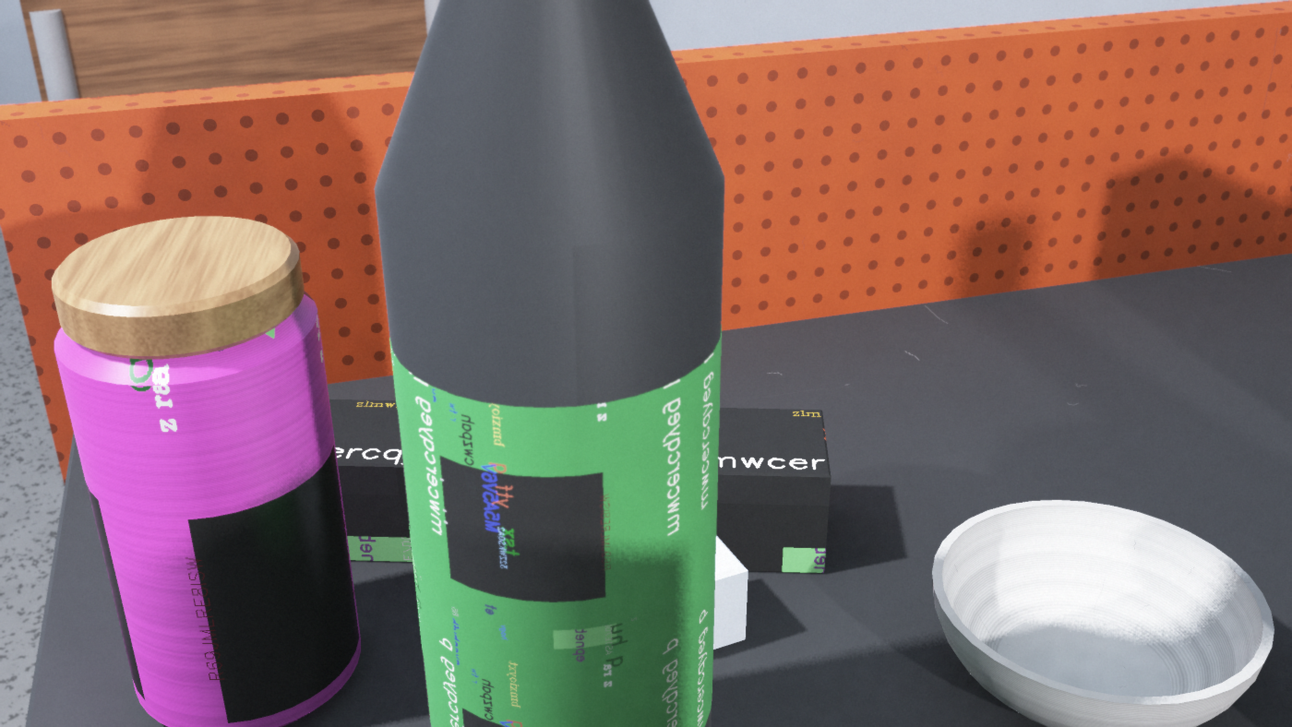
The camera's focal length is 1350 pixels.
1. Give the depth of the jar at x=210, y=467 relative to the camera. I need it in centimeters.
35cm
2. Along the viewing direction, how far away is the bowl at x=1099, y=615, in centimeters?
45cm
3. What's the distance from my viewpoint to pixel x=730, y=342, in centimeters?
63cm
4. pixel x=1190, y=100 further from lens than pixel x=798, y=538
yes
